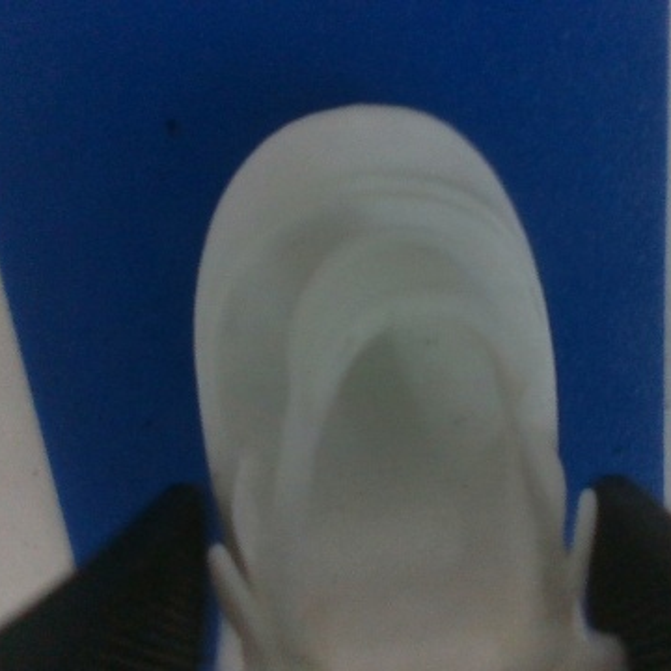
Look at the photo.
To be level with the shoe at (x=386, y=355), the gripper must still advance 11 mm.
